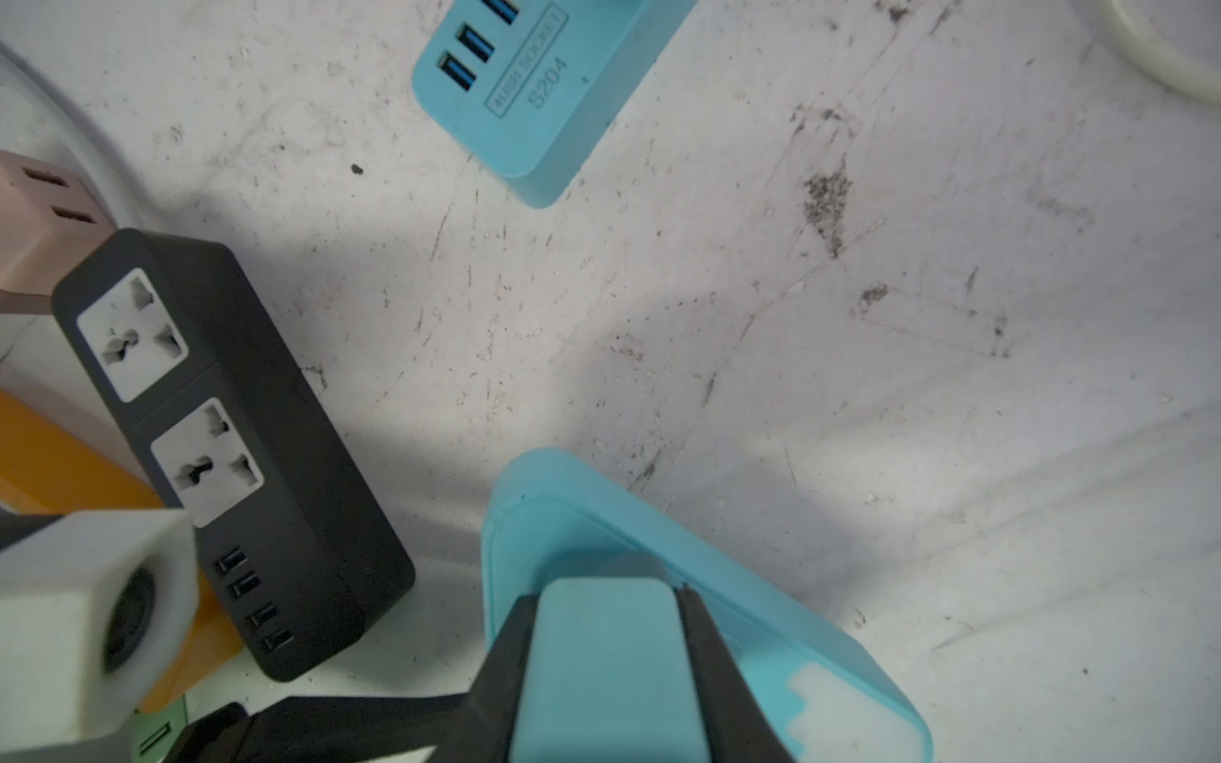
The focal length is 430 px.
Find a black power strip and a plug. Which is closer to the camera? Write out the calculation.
Black power strip: at (163, 319), depth ≈ 15.0 cm
Plug: at (528, 75), depth ≈ 12.9 cm
Depths: 12.9 < 15.0
Closer: plug
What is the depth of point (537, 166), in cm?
13.3
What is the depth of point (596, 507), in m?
0.10
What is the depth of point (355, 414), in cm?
17.8
